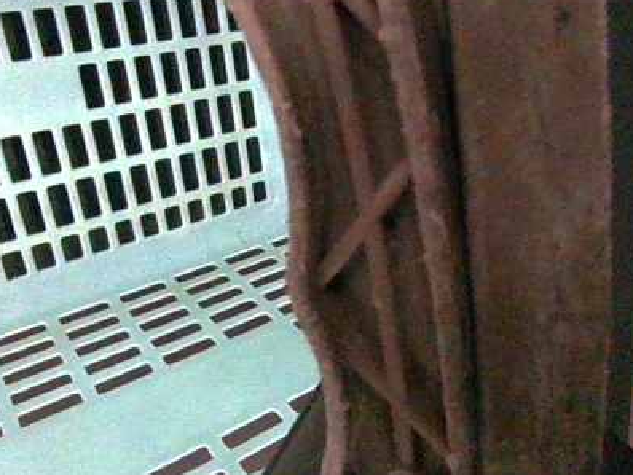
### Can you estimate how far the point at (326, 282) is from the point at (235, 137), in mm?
296 millimeters

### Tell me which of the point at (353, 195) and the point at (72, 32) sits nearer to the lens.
the point at (353, 195)

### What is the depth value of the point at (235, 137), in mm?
360 millimeters

